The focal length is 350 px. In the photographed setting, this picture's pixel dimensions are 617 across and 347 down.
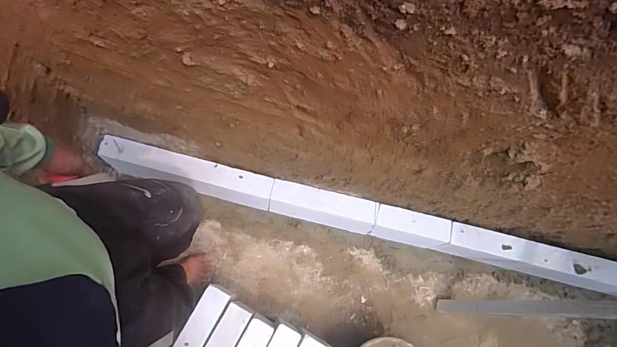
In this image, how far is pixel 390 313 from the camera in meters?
1.306

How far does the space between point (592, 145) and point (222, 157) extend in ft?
2.971

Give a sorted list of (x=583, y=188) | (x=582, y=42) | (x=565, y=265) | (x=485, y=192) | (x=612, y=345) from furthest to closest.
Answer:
1. (x=612, y=345)
2. (x=565, y=265)
3. (x=485, y=192)
4. (x=583, y=188)
5. (x=582, y=42)

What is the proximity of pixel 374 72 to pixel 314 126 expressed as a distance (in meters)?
0.240

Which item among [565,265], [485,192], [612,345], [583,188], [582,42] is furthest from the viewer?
[612,345]

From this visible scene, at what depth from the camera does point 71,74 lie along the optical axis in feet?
2.662

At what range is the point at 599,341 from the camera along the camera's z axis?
4.321ft

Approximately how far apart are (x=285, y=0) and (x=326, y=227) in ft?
3.275

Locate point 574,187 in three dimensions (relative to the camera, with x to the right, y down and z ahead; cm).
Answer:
(56.9, 2.9, 80.8)

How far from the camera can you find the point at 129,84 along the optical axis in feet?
2.539

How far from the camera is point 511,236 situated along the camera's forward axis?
3.922 ft

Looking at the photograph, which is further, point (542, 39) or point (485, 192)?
point (485, 192)

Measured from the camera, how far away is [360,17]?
0.460 metres

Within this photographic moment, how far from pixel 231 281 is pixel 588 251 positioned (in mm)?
1183

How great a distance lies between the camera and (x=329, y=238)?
1.345 m

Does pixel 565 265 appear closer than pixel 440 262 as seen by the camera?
Yes

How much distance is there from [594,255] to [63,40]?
5.184 ft

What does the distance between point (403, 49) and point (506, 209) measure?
0.718 m

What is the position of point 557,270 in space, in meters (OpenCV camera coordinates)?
(0.772, 0.299, 1.177)

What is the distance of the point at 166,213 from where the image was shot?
662mm

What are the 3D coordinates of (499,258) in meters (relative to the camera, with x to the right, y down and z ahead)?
(0.618, 0.276, 1.213)

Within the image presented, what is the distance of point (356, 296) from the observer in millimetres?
1299

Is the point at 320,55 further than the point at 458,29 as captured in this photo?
Yes
